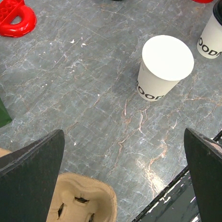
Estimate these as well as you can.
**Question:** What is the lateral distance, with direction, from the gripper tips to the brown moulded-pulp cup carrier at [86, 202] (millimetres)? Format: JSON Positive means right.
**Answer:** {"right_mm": -54}

